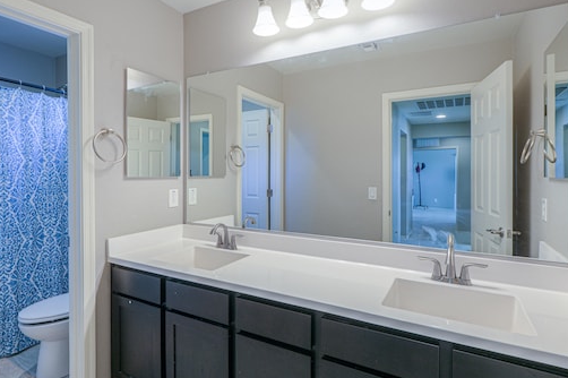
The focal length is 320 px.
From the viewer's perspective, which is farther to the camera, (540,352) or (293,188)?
(293,188)

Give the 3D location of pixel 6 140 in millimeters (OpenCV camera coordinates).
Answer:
(-1990, -349, 2242)

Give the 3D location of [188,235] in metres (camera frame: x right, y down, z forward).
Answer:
(-0.69, 0.33, 2.28)

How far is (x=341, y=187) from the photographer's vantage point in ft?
5.95

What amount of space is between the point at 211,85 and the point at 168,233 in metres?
1.07

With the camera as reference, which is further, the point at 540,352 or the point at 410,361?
the point at 410,361

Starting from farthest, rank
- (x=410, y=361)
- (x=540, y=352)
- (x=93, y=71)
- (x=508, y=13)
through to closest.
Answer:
(x=93, y=71) > (x=508, y=13) > (x=410, y=361) > (x=540, y=352)

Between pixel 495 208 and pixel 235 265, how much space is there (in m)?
1.27

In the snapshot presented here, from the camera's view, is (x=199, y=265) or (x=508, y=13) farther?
(x=199, y=265)

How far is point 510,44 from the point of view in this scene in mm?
1349

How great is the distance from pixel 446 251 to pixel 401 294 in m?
0.30

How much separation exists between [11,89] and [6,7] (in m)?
1.14

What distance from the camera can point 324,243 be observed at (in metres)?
1.79

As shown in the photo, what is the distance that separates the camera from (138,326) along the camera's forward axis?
1771 mm

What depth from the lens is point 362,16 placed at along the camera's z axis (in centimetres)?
165

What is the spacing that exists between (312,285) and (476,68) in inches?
48.3

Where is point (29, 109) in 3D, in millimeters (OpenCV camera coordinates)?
(-1924, -608, 2359)

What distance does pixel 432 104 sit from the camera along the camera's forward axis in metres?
1.54

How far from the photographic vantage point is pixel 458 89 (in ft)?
4.78

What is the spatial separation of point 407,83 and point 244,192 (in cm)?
117

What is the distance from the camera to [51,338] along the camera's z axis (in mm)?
2030

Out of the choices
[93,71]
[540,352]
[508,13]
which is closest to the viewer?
[540,352]

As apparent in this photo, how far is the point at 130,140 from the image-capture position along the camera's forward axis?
1946 mm
